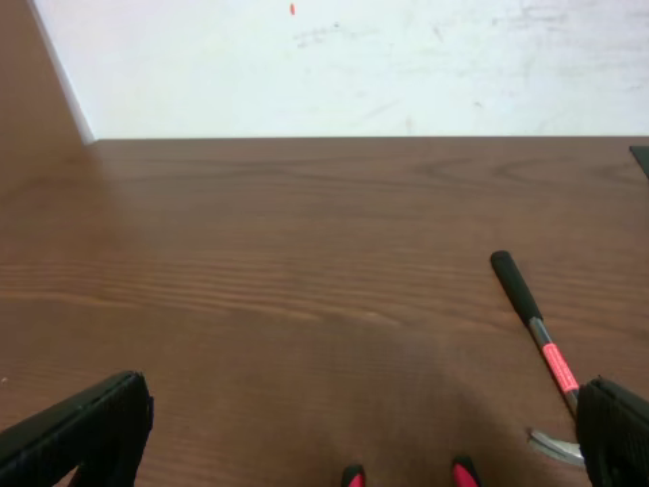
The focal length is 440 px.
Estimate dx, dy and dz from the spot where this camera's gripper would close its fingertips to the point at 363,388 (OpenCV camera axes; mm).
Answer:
(17, 61, 189)

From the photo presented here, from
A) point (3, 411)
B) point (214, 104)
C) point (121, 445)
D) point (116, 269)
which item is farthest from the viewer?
point (214, 104)

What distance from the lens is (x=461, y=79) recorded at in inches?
20.64

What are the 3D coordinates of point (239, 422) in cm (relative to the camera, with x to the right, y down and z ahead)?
(-5.2, 11.2, 27.8)

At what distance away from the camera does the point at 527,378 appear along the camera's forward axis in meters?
0.27

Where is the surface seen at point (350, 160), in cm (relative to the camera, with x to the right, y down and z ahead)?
(3.5, -10.6, 55.8)

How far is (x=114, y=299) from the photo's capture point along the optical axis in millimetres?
395

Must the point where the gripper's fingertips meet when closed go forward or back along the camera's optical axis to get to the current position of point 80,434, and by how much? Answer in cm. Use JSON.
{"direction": "back", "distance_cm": 1.7}

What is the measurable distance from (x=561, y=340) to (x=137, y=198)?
18.91 inches

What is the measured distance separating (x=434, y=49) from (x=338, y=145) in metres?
0.17

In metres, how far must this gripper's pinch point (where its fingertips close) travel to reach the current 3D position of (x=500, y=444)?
0.19

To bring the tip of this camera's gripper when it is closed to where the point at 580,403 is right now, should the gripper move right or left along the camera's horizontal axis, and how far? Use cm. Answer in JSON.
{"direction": "right", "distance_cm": 4.8}

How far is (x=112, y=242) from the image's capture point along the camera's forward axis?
47.0 centimetres

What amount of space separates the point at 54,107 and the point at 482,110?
59.4 centimetres

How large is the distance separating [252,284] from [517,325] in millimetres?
218

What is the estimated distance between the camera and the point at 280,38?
558mm

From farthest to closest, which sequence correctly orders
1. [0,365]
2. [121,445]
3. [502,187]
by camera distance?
1. [502,187]
2. [0,365]
3. [121,445]

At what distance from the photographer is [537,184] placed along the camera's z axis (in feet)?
1.50

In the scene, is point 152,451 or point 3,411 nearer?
point 152,451

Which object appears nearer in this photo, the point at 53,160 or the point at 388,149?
the point at 388,149

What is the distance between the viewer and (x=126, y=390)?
91 mm

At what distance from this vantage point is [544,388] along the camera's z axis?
263 mm

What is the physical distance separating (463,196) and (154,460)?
35.8 cm

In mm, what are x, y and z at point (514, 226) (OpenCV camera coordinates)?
(180, -16, 402)

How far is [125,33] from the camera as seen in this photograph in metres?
0.61

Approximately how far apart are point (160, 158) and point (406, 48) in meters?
0.37
